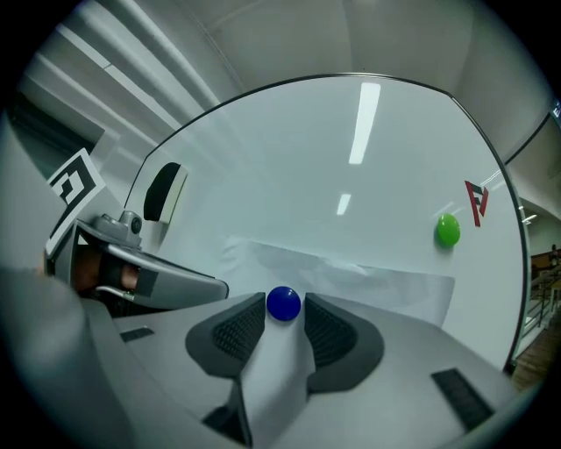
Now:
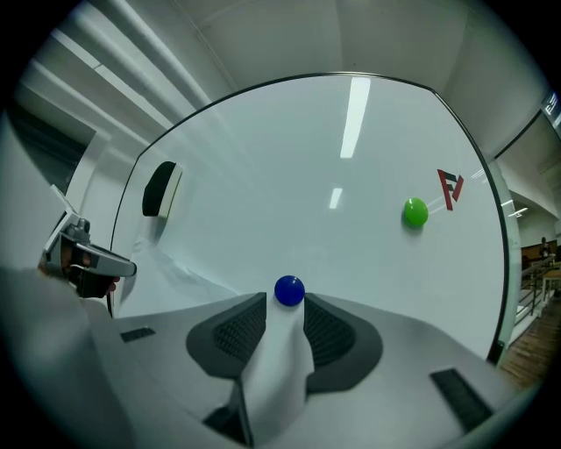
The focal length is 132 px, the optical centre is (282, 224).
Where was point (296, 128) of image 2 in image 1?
[304, 131]
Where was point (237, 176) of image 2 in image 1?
[242, 180]
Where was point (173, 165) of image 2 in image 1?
[177, 167]
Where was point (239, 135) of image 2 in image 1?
[246, 138]
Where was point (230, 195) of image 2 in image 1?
[234, 199]
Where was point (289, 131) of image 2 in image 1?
[297, 134]
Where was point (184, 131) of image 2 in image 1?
[192, 132]
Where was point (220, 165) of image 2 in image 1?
[225, 168]
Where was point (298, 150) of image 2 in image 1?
[306, 154]
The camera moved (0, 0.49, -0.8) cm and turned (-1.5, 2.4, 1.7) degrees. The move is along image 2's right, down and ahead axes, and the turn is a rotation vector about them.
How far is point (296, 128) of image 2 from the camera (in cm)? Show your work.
In image 1: (304, 131)
Lens distortion: too large to triangulate
Depth by eye ≈ 17.2 cm
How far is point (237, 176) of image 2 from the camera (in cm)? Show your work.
In image 1: (242, 180)
Lens distortion: small
Without the rotation = (242, 180) rotated by (1.5, -2.4, -1.7) degrees = (234, 177)
Shift in x = 234 − 237 = -3 px, too small to triangulate
Depth by eye ≈ 17.6 cm
